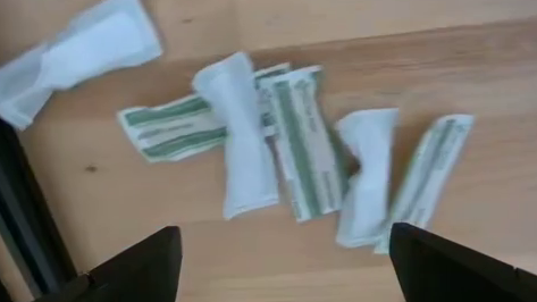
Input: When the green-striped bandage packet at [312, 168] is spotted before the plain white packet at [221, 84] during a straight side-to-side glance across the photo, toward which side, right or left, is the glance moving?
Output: left
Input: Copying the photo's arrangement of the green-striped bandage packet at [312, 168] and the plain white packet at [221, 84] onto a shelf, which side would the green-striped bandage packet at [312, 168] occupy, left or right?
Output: right
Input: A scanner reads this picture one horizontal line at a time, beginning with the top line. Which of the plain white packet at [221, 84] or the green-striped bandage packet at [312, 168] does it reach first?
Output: the plain white packet
